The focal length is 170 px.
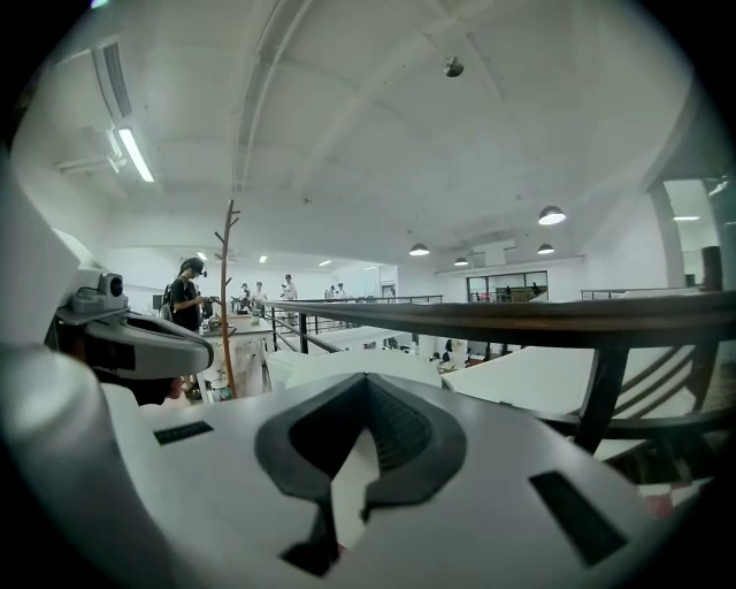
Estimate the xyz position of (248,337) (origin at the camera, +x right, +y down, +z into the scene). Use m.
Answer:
(-1.155, 0.457, 1.421)

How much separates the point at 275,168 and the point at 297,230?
1.63m

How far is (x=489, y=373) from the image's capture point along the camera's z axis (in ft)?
4.75

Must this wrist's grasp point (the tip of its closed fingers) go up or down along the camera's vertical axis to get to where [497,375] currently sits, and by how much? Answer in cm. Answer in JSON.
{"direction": "down", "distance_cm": 78.9}

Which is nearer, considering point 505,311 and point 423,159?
point 505,311

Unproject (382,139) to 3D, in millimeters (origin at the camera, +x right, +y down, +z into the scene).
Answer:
(202, -2491, 2334)

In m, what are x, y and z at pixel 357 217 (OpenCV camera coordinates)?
(-0.356, -1.958, 4.497)

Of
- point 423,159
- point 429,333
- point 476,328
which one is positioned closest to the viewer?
point 476,328

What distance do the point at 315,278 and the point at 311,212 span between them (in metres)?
2.23

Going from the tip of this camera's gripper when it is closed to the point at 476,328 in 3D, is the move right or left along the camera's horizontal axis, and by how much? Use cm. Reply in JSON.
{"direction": "right", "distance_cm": 22.4}

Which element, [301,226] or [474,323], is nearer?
[474,323]

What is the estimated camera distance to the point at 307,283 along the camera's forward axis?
17.758 feet

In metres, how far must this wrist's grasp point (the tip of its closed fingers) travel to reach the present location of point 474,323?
0.31

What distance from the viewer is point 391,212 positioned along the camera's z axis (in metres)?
4.55

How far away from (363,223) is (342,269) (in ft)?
5.92

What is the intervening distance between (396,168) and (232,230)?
396.3cm

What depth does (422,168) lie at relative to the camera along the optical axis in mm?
2949

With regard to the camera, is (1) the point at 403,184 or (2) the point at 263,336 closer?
(2) the point at 263,336

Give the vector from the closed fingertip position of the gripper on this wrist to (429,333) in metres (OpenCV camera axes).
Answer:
(0.156, 0.056, 0.309)

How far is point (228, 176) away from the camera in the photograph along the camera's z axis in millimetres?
2405

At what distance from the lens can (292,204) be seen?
3.65m

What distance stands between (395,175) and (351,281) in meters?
3.50

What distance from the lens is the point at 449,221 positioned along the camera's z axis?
482.3cm

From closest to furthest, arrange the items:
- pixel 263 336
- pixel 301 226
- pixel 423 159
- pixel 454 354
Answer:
pixel 263 336
pixel 423 159
pixel 301 226
pixel 454 354

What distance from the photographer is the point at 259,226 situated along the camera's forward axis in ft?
11.89

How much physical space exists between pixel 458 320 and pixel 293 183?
4.13 metres

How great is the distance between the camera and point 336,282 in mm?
5658
